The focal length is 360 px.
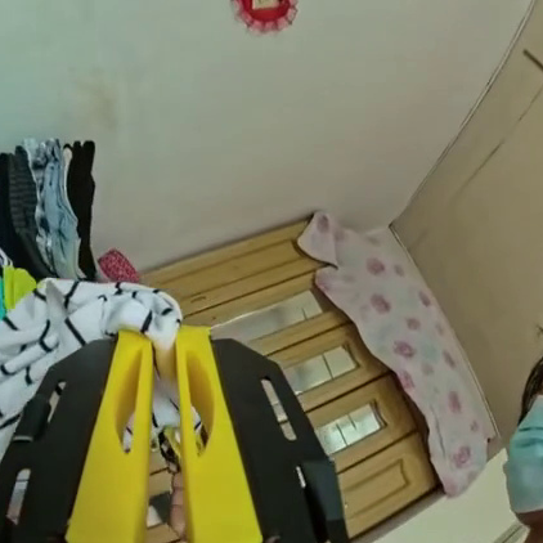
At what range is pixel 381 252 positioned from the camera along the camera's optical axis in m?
2.601

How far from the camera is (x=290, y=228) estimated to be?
2494 millimetres

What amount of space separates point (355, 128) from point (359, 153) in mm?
248

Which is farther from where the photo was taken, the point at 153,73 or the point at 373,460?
the point at 373,460

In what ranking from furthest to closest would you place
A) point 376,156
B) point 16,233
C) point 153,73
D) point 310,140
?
point 376,156, point 310,140, point 153,73, point 16,233

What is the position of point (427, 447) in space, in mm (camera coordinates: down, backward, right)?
(997, -2005, 1020)

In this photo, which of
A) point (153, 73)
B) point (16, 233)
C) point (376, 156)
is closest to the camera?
point (16, 233)

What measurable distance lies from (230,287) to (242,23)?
1.448 meters

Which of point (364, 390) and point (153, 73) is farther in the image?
point (364, 390)

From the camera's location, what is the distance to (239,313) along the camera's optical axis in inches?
84.37

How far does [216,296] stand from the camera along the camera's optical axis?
2.164 metres

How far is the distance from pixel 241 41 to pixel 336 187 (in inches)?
52.04

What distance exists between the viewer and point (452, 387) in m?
2.160

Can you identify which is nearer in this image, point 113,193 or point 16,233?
point 16,233

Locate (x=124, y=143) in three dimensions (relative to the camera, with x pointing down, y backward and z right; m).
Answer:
(-0.528, -1.324, -0.548)

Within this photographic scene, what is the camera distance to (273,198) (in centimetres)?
220.0

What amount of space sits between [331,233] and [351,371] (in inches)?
35.86

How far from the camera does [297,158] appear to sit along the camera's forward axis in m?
1.975

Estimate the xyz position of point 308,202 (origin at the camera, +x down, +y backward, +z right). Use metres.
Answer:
(-0.450, -2.419, 0.249)

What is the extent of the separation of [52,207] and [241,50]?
0.893 m

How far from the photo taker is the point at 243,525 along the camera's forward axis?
2.31 inches

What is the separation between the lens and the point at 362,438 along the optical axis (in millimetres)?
1987

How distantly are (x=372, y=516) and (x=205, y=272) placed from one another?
1777 mm
